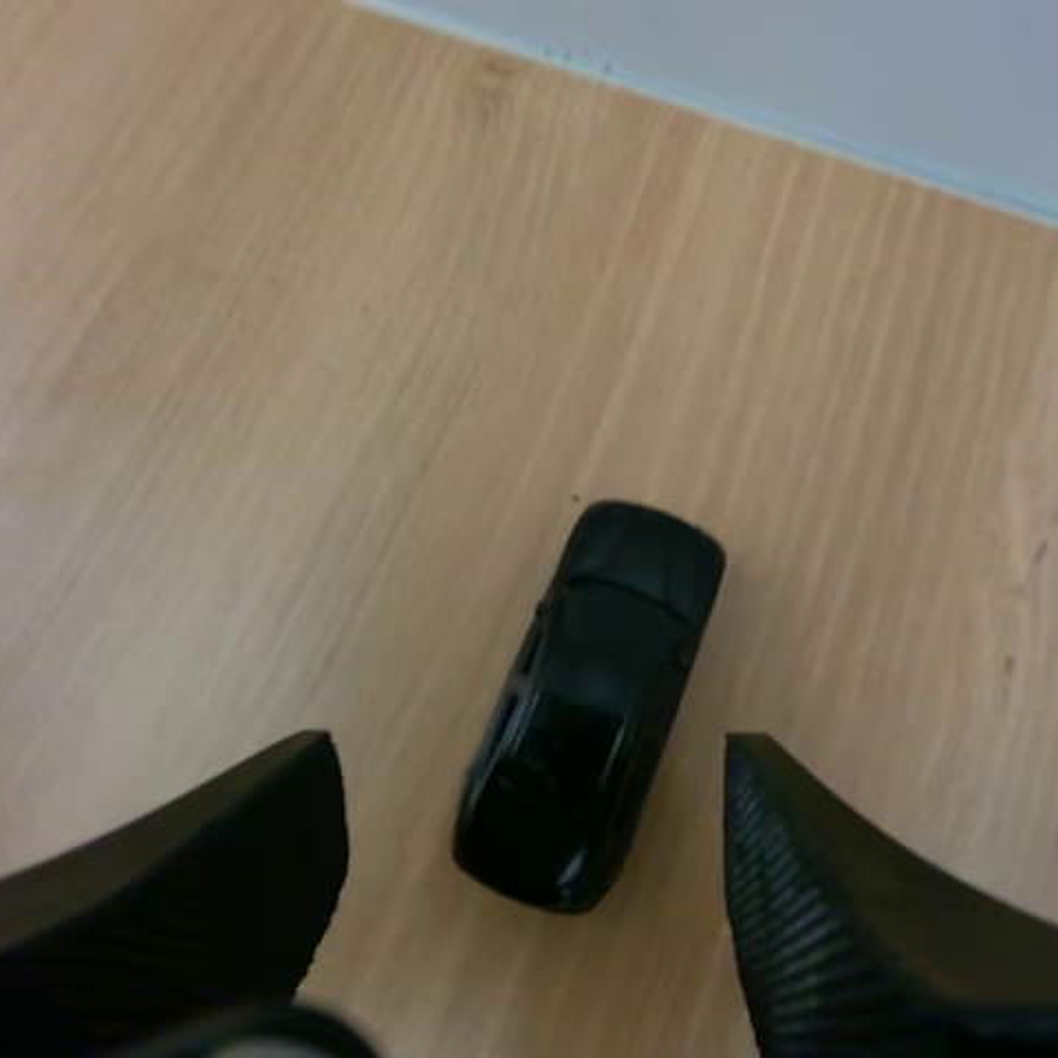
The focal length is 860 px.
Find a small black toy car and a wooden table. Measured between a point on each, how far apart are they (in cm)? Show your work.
Small black toy car: pixel (591, 706), depth ≈ 13.3 cm
Wooden table: pixel (184, 331), depth ≈ 17.2 cm
Difference across the image ≈ 10.9 cm
Depth difference = 17.2 − 13.3 = 3.9 cm
Straight-line distance = √(difference across the image² + depth difference²) = √(10.9² + 3.9²) = 11.6 cm
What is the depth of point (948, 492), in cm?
16.4
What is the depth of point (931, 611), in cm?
15.8
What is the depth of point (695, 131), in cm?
18.6
